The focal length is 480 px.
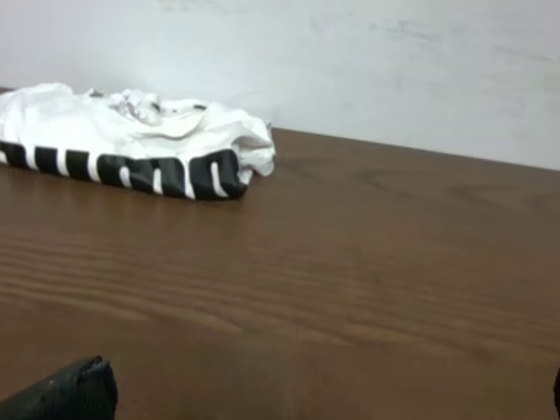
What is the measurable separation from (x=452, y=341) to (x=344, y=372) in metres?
0.09

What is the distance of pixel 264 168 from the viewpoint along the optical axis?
512 mm

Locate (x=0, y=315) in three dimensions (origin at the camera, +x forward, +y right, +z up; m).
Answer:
(0.324, -0.177, -0.068)

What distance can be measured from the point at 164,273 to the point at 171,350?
0.08 meters

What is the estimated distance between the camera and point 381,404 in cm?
28.3

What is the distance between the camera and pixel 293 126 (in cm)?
62.0

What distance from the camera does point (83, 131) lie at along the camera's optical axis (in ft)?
1.56

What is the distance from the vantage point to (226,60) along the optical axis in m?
0.59

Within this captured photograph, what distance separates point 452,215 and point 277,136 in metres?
0.24

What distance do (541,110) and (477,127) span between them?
0.08m

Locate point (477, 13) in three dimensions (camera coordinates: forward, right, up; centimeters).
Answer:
(51.9, 22.6, 22.5)

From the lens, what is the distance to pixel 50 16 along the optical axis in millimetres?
592

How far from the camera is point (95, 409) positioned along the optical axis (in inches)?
3.65

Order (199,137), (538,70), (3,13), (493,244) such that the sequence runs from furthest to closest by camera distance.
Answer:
1. (3,13)
2. (538,70)
3. (199,137)
4. (493,244)

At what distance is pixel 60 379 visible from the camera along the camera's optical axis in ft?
0.27

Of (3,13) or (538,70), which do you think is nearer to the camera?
(538,70)

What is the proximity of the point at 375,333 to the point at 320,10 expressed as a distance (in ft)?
1.25

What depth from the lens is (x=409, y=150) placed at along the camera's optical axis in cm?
60.8

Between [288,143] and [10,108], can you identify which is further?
[288,143]

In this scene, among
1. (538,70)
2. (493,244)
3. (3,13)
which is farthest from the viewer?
(3,13)

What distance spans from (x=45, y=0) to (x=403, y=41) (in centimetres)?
41.9

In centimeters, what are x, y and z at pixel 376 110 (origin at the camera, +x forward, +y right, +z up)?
(59.3, 12.4, 12.7)
